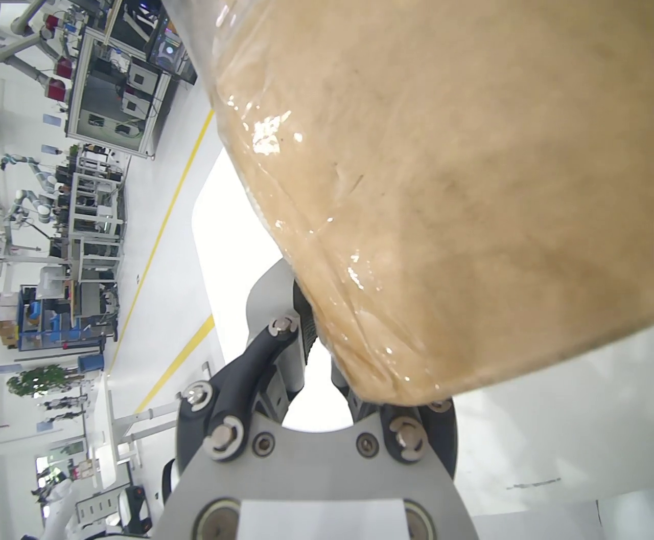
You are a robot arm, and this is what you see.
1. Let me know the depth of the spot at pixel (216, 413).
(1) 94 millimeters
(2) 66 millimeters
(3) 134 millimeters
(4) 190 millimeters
2
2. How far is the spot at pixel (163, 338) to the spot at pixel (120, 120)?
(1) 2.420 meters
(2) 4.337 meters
1
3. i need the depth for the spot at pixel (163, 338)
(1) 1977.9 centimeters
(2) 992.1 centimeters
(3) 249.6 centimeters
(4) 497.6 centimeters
3
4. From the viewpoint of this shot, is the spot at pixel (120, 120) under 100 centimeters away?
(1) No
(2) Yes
1
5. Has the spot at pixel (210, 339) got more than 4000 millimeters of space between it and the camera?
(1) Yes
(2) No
2
